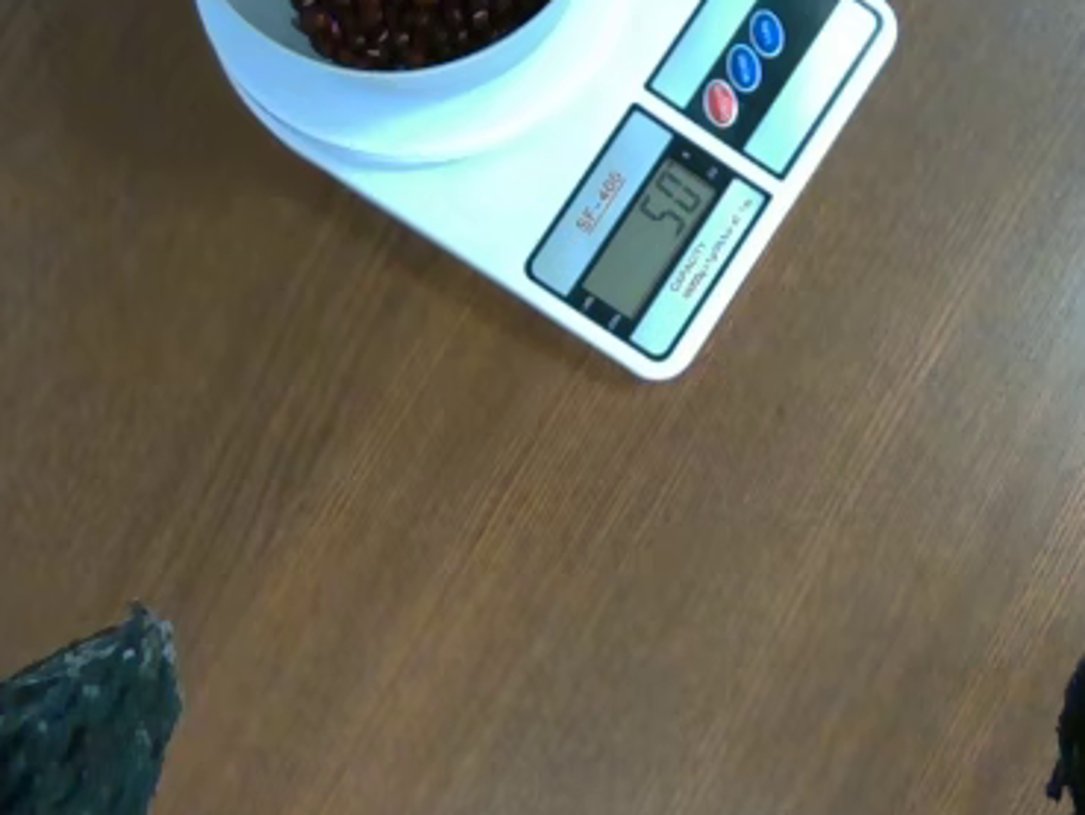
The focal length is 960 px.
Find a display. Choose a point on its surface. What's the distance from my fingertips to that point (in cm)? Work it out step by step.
Where the fingertips would meet: at (623, 689), depth ≈ 9.5 cm
Display: at (668, 213), depth ≈ 31.6 cm
Ahead = object depth − fingertip depth = 31.6 − 9.5 = 22.1 cm
Right of the fingertips ≈ 1.3 cm
Down from the fingertips ≈ -7.9 cm
Distance = √(ahead² + right² + down²) = √(22.1² + 1.3² + (-7.9)²) = 23.5 cm
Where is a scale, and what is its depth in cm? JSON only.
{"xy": [604, 175], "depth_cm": 31.4}
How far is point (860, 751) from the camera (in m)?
0.31
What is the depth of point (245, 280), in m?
0.33
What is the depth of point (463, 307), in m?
0.33
